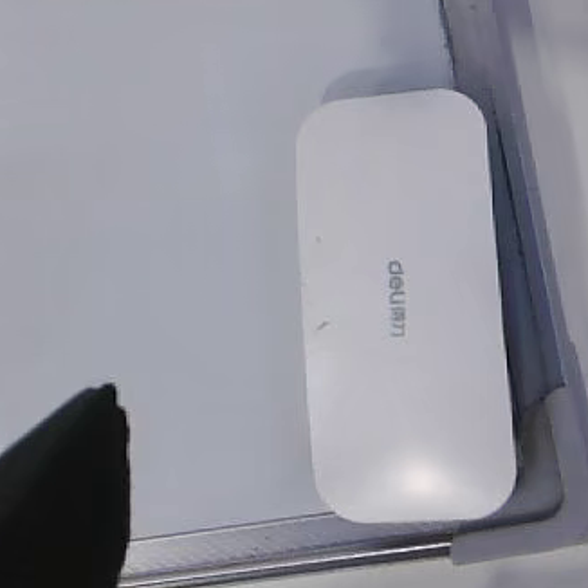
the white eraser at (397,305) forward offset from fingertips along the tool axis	13.9 centimeters
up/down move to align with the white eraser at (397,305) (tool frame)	5.3 centimeters down
